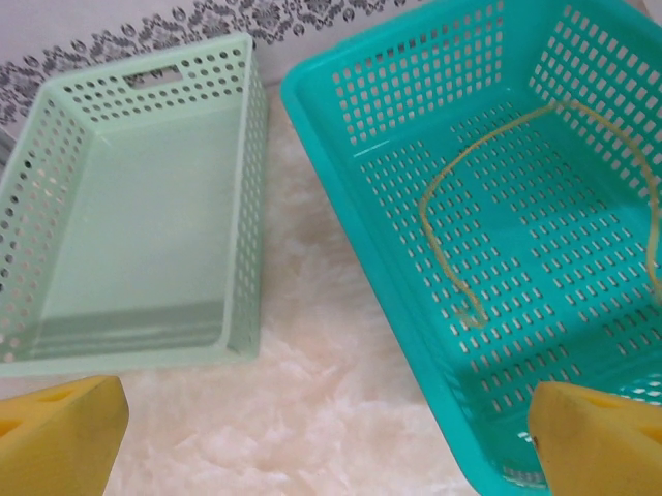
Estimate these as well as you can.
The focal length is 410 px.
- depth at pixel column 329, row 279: 36.7 cm
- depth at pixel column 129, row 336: 38.0 cm
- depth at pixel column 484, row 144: 39.2 cm
